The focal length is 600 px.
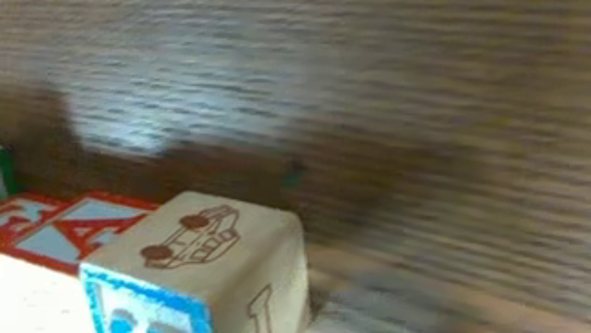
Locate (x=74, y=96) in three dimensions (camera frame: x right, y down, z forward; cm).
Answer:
(-5.1, -1.6, 13.5)

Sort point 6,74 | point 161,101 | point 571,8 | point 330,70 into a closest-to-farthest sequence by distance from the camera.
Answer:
1. point 571,8
2. point 330,70
3. point 161,101
4. point 6,74

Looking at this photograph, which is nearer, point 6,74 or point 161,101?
point 161,101

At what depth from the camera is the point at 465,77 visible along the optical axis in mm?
89

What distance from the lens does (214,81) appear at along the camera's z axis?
0.112 metres

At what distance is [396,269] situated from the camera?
109mm

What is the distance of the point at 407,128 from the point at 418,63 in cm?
1.1

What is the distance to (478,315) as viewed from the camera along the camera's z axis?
105mm

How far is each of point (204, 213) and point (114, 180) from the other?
0.033m

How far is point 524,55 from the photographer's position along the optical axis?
0.084 m

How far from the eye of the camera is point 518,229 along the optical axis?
9.5 cm

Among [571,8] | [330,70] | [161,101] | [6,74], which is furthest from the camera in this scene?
[6,74]

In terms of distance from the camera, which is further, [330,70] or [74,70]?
[74,70]

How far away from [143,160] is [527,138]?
8.1 centimetres

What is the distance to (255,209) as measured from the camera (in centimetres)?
11.8

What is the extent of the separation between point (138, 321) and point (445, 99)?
0.209 ft

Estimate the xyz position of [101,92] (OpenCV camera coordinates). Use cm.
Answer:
(-4.3, -1.6, 12.9)

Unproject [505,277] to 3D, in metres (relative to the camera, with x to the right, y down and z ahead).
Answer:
(0.034, 0.018, 0.099)

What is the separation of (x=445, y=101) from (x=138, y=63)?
0.208ft

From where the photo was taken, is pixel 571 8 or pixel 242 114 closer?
pixel 571 8

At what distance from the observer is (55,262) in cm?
11.4

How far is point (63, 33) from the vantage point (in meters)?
0.128

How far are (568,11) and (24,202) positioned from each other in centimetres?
13.0
